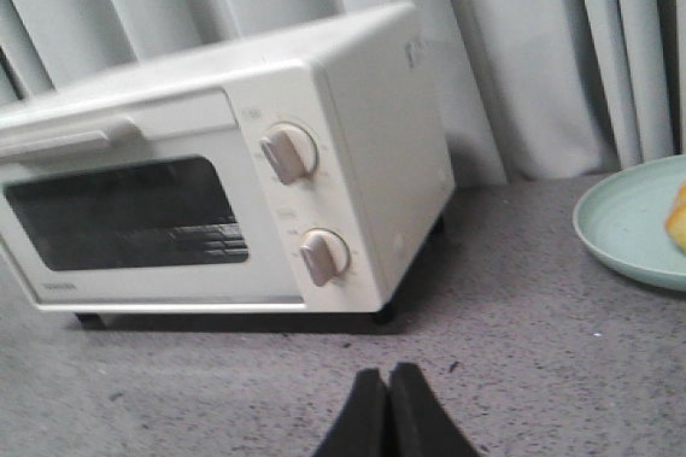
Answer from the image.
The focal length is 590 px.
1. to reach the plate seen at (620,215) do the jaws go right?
Yes
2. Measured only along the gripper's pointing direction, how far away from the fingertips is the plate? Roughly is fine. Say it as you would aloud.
Thirty-eight centimetres
